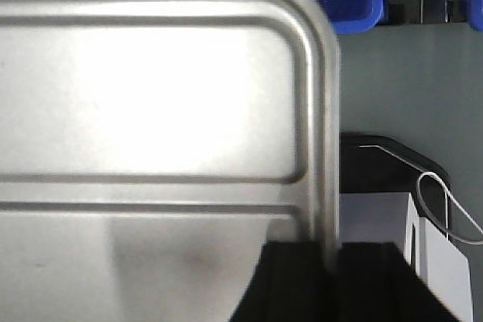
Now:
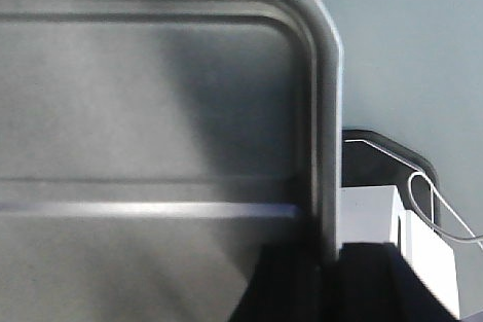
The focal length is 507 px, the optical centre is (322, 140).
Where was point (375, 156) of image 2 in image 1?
[390, 162]
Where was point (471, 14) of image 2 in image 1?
out of view
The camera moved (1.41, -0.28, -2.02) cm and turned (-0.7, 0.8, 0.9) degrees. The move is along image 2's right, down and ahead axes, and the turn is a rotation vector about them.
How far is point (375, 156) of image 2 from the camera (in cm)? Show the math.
Match in image 1: (390, 162)
Lens distortion: small
Corrected for the turn = (390, 162) rotated by (0.7, -0.8, -0.9) degrees = (383, 155)
Parallax in x = 383 - 375 = 8 px, too small to triangulate
Estimated depth ~ 100.2 cm
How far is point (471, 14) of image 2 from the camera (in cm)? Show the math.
Match in image 1: out of view, so can't triangulate
Estimated depth ~ 92.1 cm
